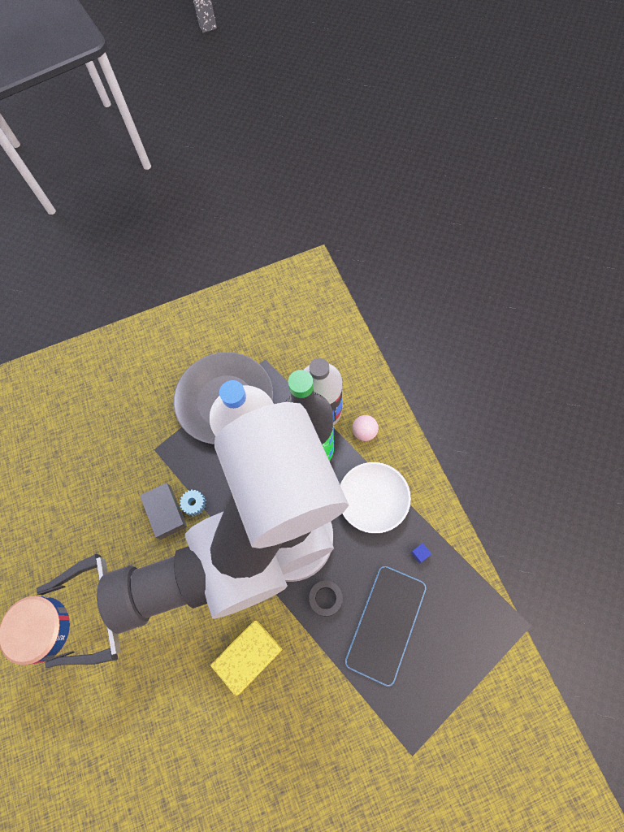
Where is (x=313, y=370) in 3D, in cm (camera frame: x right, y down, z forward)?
(0.2, -6.7, 81.9)

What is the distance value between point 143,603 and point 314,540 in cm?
23.4

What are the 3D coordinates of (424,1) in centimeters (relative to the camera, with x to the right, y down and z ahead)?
(46.9, -172.8, 231.1)

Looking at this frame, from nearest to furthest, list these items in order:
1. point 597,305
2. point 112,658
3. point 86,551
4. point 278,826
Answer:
point 112,658, point 278,826, point 86,551, point 597,305

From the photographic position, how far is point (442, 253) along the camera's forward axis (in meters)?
1.850

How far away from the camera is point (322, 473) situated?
533 mm

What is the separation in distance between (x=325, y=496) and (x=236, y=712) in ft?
1.587

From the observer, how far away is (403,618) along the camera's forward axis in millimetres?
842

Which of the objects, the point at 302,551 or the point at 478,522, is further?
the point at 478,522

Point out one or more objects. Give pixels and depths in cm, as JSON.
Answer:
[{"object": "phone", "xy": [385, 626], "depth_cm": 84.0}]

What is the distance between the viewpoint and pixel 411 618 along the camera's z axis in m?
0.842

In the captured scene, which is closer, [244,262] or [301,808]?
[301,808]

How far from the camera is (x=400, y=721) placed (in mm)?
800

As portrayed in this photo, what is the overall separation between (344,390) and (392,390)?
3.30 inches

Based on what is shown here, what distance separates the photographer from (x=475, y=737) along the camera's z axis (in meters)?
0.789

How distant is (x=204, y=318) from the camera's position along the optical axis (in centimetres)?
106.3

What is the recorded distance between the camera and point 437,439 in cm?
161.4

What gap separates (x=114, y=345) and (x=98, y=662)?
571 millimetres
